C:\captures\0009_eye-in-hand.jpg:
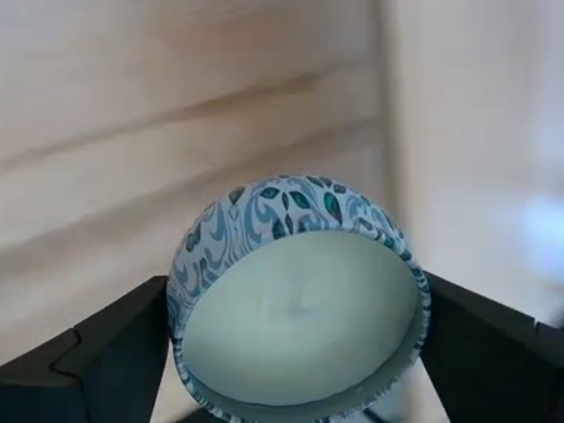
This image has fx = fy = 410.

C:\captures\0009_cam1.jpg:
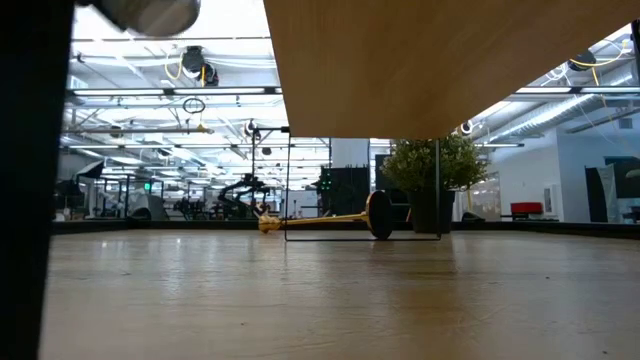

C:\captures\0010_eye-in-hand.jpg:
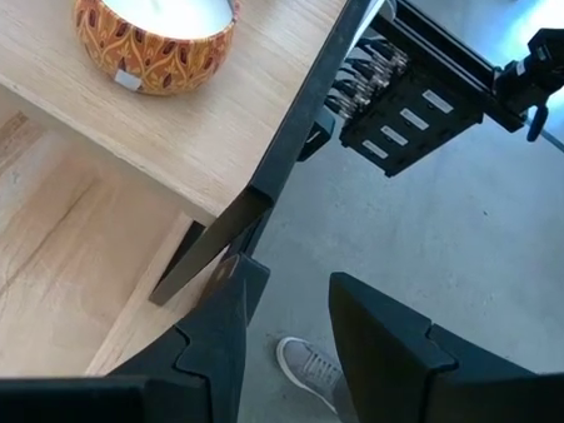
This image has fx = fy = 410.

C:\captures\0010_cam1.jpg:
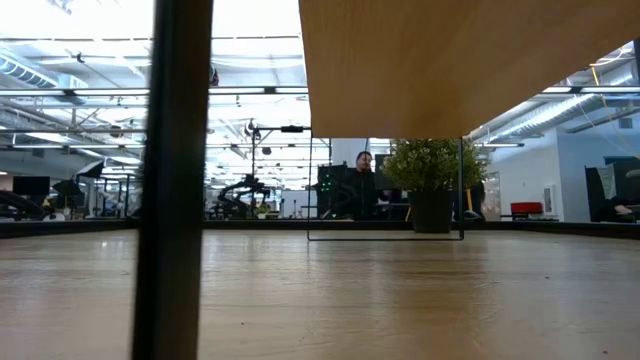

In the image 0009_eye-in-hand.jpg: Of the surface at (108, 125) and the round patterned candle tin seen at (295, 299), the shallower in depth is the round patterned candle tin seen at (295, 299).
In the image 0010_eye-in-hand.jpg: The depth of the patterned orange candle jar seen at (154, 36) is 0.137 m.
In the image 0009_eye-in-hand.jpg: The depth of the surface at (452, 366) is 0.087 m.
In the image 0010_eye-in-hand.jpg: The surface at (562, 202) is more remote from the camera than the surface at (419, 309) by 0.778 m.
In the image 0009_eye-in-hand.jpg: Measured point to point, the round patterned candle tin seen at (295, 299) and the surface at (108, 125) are 0.196 m apart.
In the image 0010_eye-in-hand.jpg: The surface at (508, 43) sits 2.924 m from the camera.
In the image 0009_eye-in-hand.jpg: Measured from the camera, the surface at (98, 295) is 0.260 m away.
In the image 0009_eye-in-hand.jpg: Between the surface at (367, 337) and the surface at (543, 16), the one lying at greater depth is the surface at (543, 16).
